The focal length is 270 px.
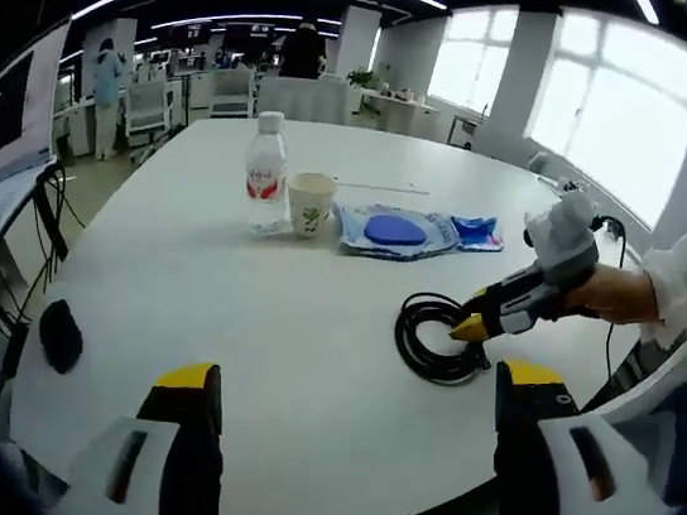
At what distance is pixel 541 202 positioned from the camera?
0.844m

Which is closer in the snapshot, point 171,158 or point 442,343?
point 442,343

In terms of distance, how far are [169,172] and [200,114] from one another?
3.776m

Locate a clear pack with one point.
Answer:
(394,229)

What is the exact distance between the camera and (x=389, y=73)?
4993 mm

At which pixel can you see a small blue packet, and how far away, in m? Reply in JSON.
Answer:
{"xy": [475, 231], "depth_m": 0.483}

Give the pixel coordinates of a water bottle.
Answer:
(268, 177)

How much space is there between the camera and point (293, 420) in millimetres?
199

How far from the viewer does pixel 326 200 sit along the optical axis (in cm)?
36.1

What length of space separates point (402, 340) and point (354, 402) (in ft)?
0.296

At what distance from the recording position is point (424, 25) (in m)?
3.515

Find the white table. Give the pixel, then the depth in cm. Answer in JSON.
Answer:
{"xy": [262, 328], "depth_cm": 26.8}

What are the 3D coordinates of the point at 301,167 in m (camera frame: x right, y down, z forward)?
(-0.103, -0.214, 0.605)

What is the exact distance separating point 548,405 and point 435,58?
201.00 inches

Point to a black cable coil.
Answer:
(436, 341)

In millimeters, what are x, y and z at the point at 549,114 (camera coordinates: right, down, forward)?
(2081, -1452, 1796)

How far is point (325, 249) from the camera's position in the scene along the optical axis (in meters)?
0.388

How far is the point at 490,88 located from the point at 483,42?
2.762ft

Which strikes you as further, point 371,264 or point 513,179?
point 513,179

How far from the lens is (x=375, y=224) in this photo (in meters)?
0.438

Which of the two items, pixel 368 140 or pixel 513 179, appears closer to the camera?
pixel 368 140

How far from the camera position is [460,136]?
2798 mm

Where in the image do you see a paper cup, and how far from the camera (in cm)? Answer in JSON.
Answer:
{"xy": [311, 202], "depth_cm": 35.4}
